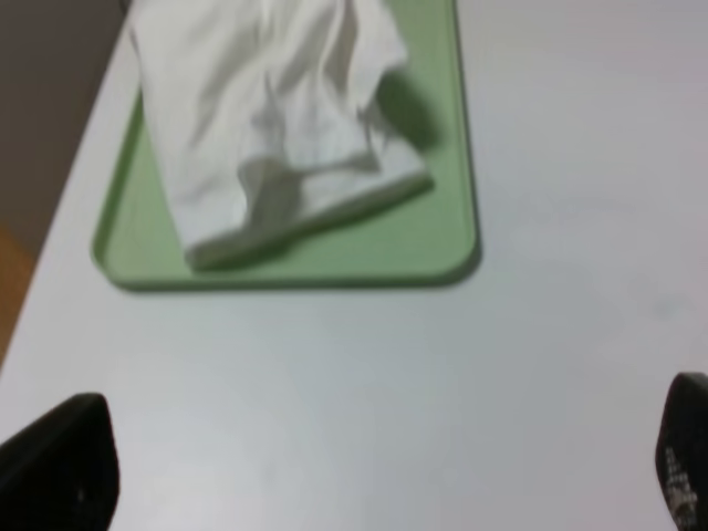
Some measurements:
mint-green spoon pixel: No mint-green spoon in view.
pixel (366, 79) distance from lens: 374 mm.
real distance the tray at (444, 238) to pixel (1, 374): 253 mm.
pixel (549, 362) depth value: 346 mm.
